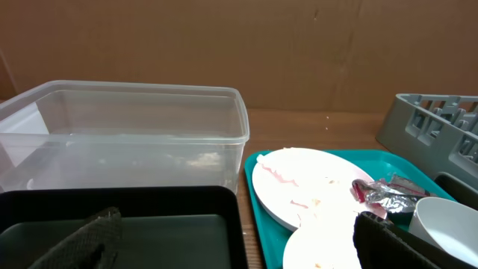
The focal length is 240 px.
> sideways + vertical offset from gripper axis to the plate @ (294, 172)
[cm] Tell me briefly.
You'd move 8.8 cm to the right and 15.2 cm down.
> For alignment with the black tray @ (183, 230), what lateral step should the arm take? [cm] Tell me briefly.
That's 6.6 cm to the left.
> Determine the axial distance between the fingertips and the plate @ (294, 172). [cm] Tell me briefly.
That'd be 25.0 cm.
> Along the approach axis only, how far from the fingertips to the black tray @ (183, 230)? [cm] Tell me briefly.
The black tray @ (183, 230): 13.6 cm.
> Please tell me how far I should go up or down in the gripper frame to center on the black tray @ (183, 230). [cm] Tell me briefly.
I'd say 15.4 cm down.
